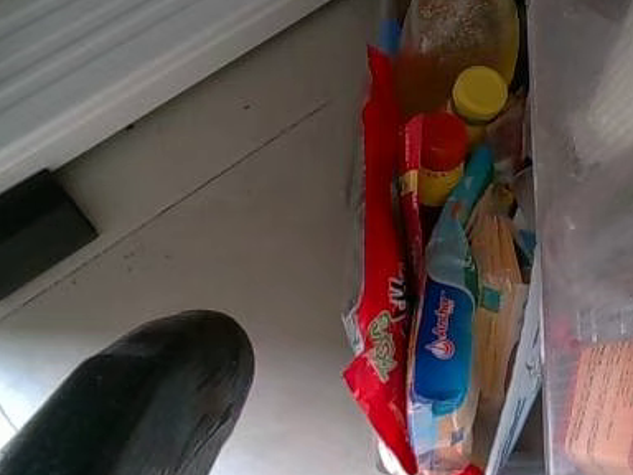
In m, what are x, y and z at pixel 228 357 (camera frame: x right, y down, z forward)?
(-0.012, 0.017, 0.096)

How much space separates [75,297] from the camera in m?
0.634

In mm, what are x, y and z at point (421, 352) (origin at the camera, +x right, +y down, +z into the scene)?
(61, 67, 377)

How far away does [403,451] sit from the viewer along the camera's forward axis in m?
0.396

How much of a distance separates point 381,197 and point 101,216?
0.336 metres

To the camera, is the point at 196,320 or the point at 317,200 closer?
the point at 196,320

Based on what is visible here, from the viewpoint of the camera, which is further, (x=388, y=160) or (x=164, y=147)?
(x=164, y=147)

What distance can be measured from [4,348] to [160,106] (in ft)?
0.874

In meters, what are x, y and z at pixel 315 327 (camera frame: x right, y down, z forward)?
(0.000, 0.087, 0.638)

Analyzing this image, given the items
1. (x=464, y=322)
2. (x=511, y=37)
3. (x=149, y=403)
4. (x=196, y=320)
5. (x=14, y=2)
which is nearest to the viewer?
(x=149, y=403)

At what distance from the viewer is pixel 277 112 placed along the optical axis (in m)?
0.682

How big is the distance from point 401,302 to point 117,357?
1.068 ft

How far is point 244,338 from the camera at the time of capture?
10.5 centimetres

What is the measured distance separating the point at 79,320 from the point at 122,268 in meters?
0.061

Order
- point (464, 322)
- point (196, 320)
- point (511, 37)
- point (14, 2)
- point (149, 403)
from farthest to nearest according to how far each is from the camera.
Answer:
point (14, 2) → point (511, 37) → point (464, 322) → point (196, 320) → point (149, 403)

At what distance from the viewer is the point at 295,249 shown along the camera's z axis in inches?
25.81

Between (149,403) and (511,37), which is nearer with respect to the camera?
(149,403)

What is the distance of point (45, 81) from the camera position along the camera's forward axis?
578mm

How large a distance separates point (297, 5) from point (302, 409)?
0.394 meters

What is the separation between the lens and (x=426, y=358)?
14.77 inches

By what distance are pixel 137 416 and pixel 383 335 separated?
32.8 centimetres

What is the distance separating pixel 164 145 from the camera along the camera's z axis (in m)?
0.667

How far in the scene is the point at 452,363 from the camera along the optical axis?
0.373m
